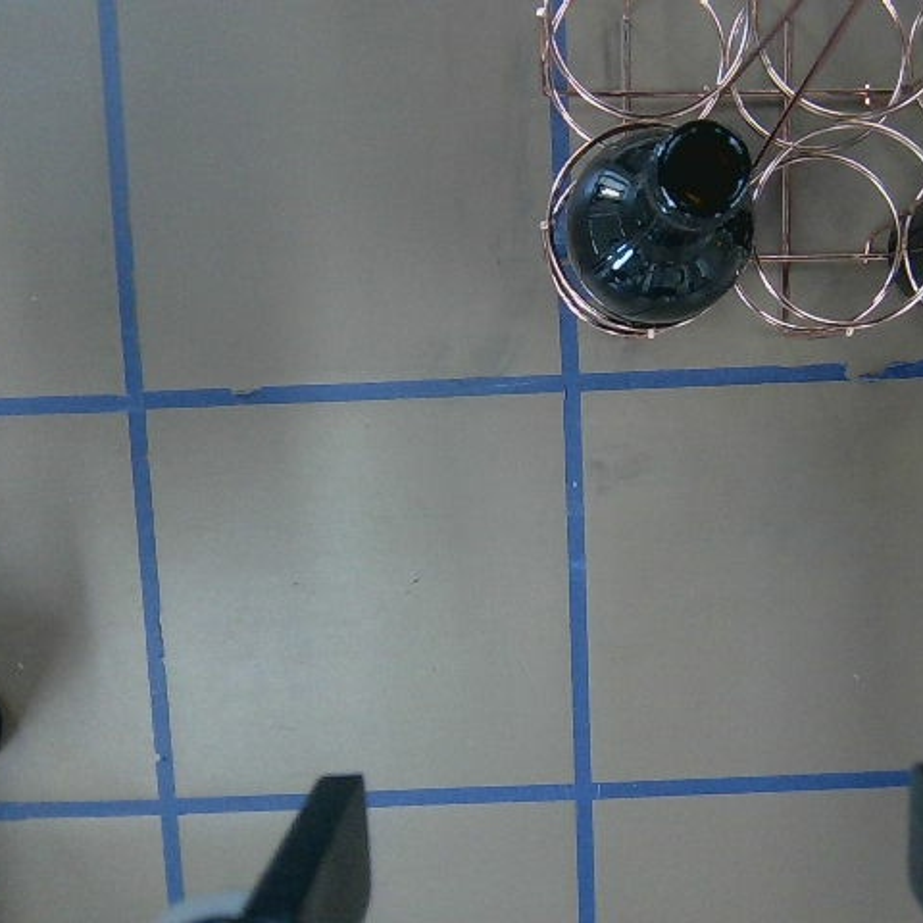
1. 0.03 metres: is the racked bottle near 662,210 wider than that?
yep
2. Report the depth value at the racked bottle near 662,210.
approx. 0.242 metres
